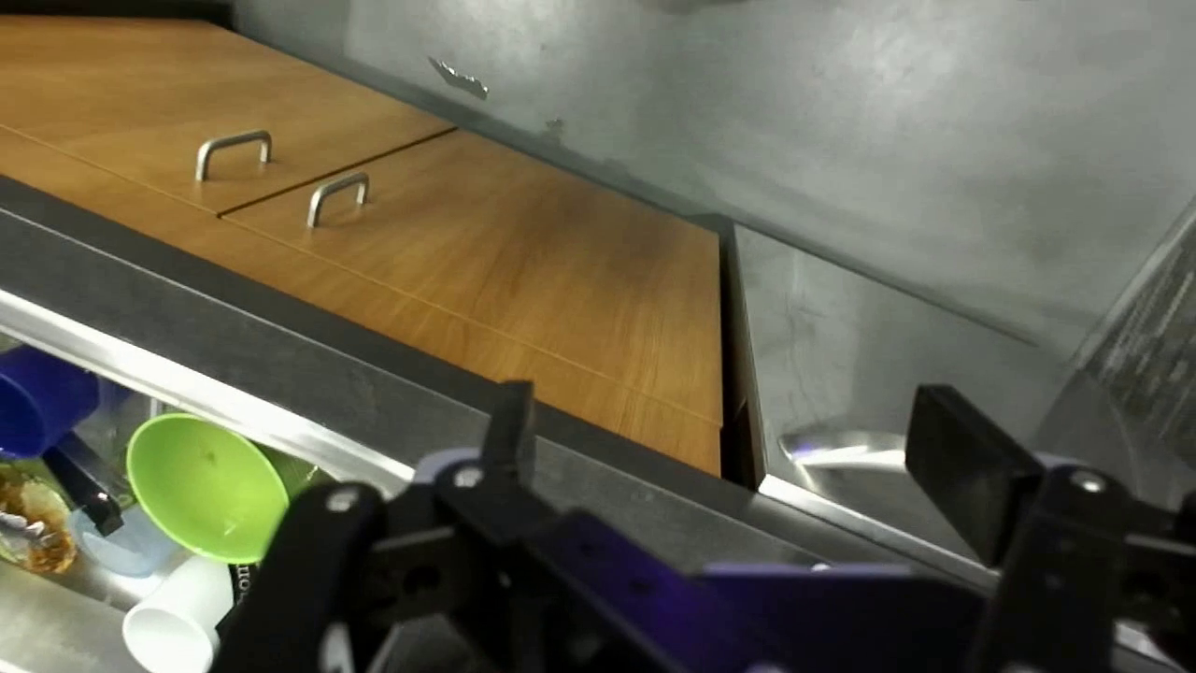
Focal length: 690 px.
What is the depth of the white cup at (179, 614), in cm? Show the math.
Actual size ≈ 7.0 cm
Edges: (141, 601), (214, 627)
Apparent size = sqrt((214 - 141)^2 + (627 - 601)^2) = 77 px
Depth = focal length * actual size / apparent size = 690 * 7.0 / 77 = 62.7 cm
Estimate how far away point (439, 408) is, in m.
0.43
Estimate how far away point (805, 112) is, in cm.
108.7
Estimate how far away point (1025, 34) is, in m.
1.00
